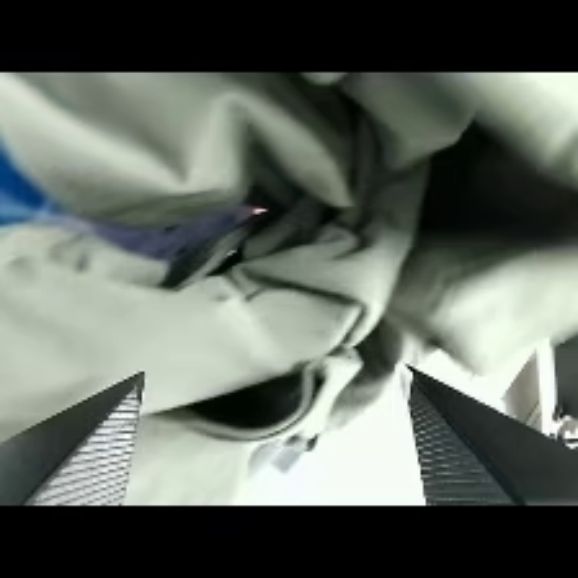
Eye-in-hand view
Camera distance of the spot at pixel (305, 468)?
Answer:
~357 mm
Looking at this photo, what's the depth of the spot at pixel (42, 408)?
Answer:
~219 mm
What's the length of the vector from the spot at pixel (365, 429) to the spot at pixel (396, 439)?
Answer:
~40 mm
